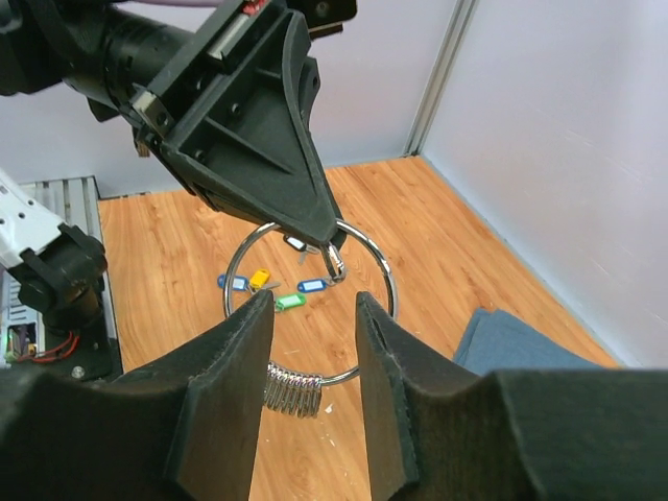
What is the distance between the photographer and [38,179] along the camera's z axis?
70.9 centimetres

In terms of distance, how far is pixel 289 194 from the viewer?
18.4 cm

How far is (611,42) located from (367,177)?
1.560 feet

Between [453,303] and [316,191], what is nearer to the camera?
[316,191]

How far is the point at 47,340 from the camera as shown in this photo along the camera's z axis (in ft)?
1.68

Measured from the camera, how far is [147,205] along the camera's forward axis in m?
0.72

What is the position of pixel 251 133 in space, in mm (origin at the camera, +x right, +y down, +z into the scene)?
(-39, -56, 198)

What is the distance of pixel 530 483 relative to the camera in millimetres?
29

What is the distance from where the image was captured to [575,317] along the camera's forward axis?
714 mm

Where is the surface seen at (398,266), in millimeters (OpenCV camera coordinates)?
(120, 33, 726)

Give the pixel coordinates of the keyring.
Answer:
[289,389]

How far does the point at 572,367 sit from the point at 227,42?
0.65 metres

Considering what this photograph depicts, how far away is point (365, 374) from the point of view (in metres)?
0.10

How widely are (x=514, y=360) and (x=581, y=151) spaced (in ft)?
1.21

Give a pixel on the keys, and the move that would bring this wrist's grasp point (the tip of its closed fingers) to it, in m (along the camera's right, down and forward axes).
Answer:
[290, 302], offset (-0.055, 0.064, 0.476)

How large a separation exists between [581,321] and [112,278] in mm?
783

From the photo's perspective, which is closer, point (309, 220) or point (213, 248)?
point (309, 220)

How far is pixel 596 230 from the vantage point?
2.228ft

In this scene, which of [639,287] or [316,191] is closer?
[316,191]
